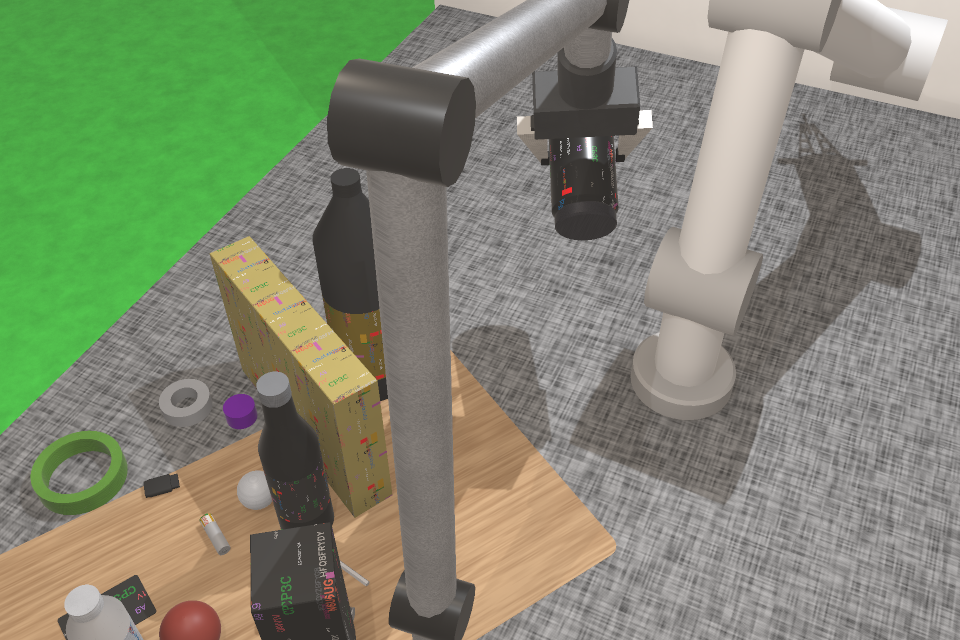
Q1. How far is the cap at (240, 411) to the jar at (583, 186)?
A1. I'd say 19 in.

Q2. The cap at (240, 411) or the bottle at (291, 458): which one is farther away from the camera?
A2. It would be the cap.

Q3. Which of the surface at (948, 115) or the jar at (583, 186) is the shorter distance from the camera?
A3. The jar at (583, 186) is nearer the lens.

